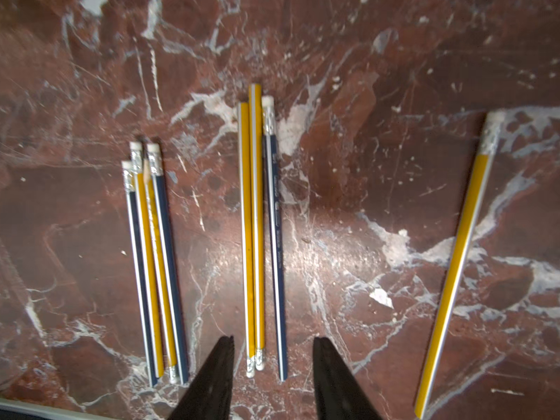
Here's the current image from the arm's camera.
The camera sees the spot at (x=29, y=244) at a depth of 20.1 cm.
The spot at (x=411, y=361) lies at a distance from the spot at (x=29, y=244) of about 32.2 cm.
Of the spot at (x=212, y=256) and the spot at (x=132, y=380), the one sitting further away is the spot at (x=132, y=380).
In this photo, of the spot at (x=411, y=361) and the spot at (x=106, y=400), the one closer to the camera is the spot at (x=411, y=361).
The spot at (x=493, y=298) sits 14.6 cm from the camera.
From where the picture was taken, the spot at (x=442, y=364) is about 16.2 cm away.
